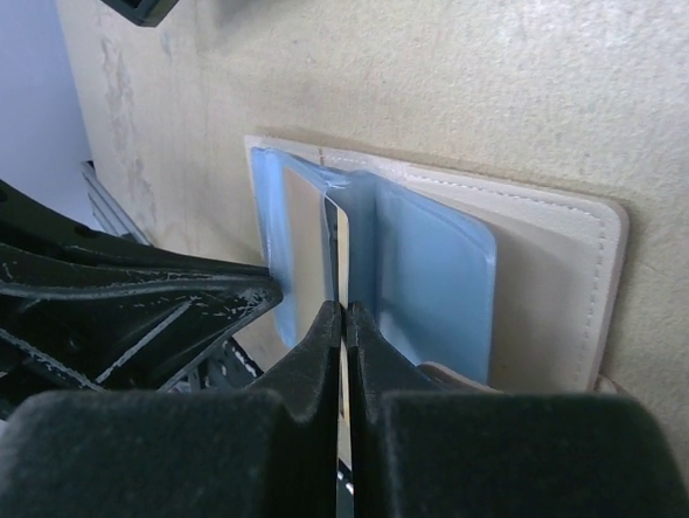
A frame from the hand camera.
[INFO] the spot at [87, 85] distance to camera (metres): 0.477
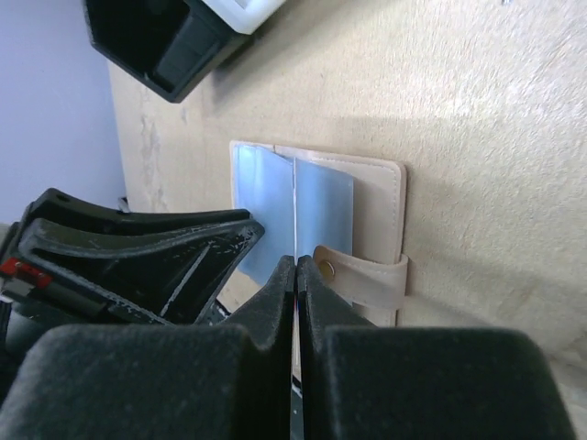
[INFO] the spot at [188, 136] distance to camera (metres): 0.346
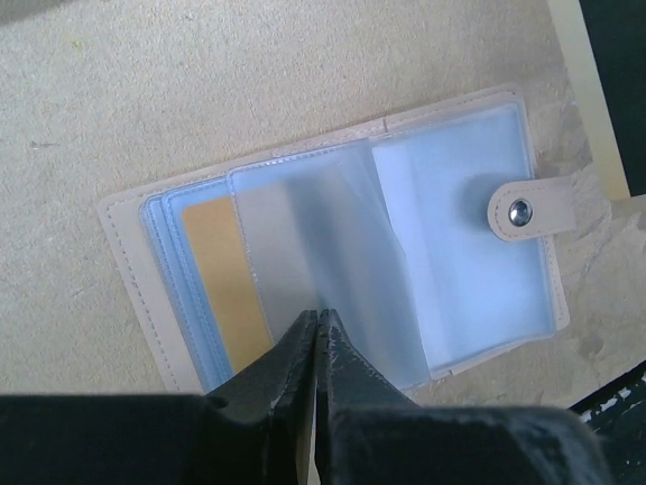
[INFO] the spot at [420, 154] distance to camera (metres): 0.165
